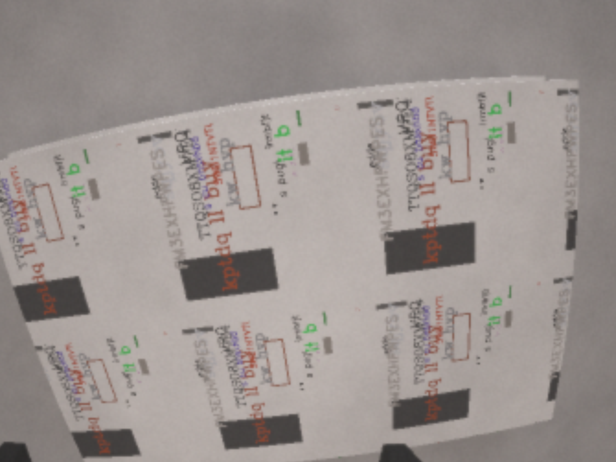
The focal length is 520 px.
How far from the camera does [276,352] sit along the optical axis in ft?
0.491

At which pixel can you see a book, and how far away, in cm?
(300, 271), 14.2 cm

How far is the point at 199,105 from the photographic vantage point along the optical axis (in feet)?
0.480

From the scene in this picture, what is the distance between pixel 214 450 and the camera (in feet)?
0.528

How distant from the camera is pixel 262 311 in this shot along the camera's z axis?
14.5 cm

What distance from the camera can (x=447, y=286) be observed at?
0.146 meters

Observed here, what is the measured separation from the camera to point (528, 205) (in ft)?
0.457

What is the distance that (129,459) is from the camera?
0.528 feet

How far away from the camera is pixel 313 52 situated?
143 mm
